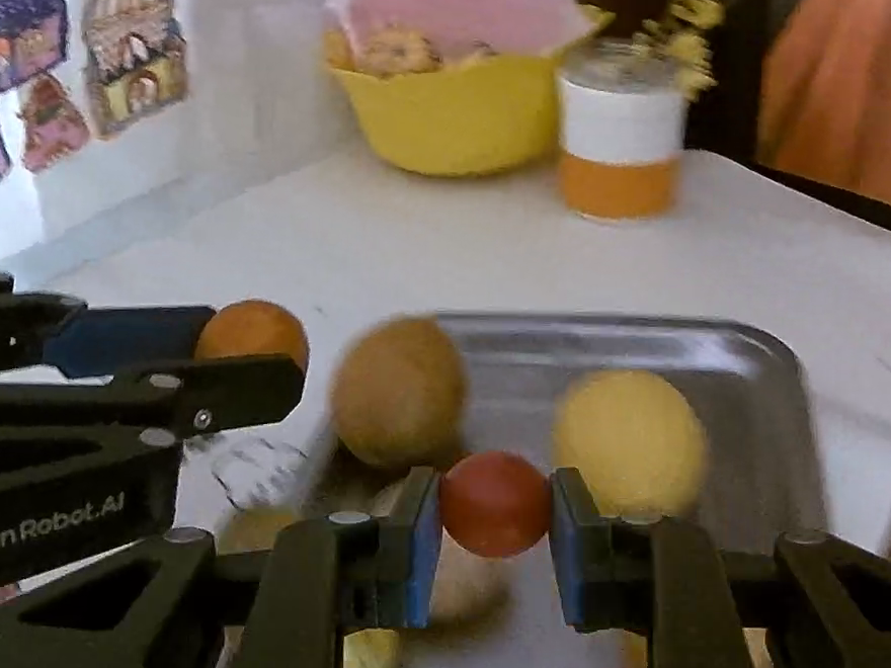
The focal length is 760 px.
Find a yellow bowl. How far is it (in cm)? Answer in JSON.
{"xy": [457, 103], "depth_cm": 48.5}
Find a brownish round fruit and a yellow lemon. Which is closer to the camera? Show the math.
Brownish round fruit: at (398, 389), depth ≈ 29.5 cm
Yellow lemon: at (628, 440), depth ≈ 25.2 cm
Compare the depths: 25.2 < 29.5
Closer to the camera: yellow lemon
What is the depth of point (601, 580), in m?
0.10
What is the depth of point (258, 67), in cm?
53.7
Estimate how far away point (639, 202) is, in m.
0.48
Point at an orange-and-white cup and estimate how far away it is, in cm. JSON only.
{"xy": [619, 146], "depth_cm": 46.2}
